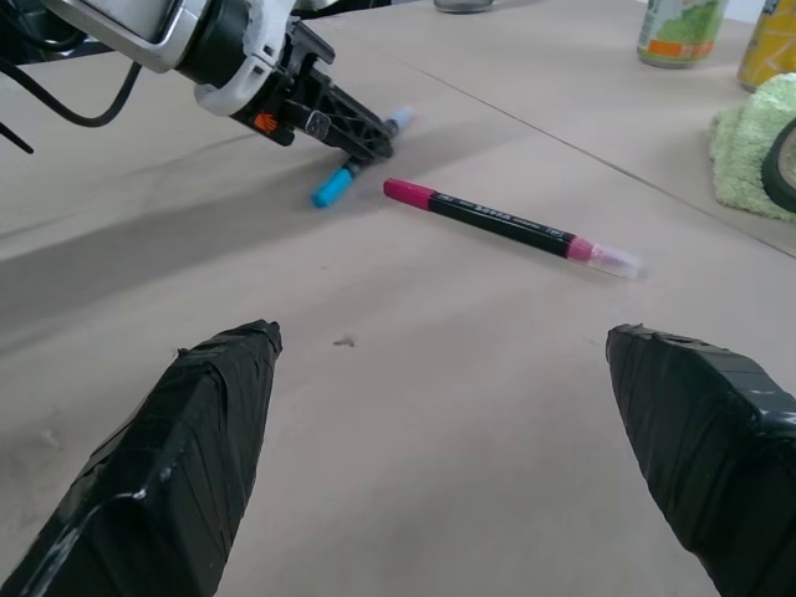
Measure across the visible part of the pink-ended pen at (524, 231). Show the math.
Physical size ≈ 14.0 cm
Opposite edges: (384, 183), (638, 270)
Apparent size = √((638 − 384)² + (270 − 183)²) = 268 px
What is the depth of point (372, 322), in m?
0.204
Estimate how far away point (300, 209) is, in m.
0.275
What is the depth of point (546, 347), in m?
0.186
